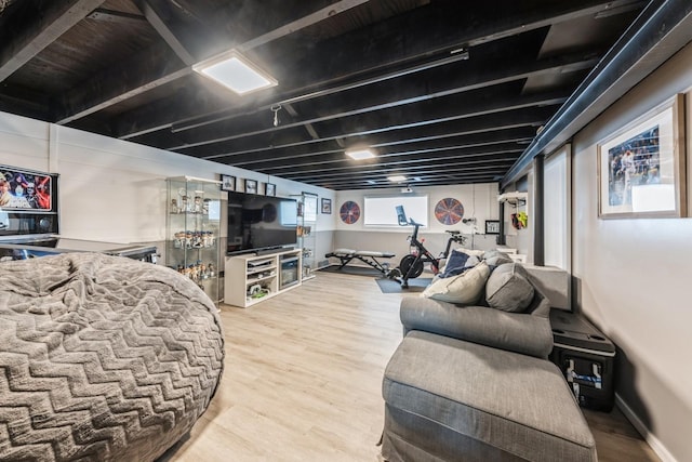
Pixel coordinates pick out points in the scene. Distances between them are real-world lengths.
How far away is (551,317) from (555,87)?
1.85 m

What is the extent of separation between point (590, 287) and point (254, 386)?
2836 millimetres

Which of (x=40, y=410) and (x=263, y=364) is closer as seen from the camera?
(x=40, y=410)

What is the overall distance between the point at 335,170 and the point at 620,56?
382 centimetres

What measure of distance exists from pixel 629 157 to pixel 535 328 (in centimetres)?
121

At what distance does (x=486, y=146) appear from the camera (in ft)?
10.8

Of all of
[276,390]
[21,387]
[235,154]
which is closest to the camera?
[21,387]

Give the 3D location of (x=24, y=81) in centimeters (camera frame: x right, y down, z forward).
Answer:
(-277, -128, 218)

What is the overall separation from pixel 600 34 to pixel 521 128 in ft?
5.06

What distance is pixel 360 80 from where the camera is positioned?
1677 millimetres

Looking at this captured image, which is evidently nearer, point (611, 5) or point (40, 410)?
point (40, 410)

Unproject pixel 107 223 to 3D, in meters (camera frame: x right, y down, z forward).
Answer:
(-2.80, -0.09, 2.97)

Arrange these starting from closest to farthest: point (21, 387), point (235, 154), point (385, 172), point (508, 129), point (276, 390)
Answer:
point (21, 387) < point (276, 390) < point (508, 129) < point (235, 154) < point (385, 172)

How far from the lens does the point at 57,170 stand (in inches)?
101

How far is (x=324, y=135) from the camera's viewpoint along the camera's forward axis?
2857mm

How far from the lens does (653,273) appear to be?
1.43m

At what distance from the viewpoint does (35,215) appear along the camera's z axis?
7.39 ft

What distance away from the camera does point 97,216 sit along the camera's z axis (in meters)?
2.89

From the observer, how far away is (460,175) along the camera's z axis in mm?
5129

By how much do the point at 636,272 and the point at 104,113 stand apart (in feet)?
15.8

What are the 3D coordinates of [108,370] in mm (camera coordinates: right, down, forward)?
(-967, 568, 1031)

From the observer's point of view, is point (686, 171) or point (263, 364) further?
point (263, 364)

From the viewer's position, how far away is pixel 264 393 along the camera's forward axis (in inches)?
75.4
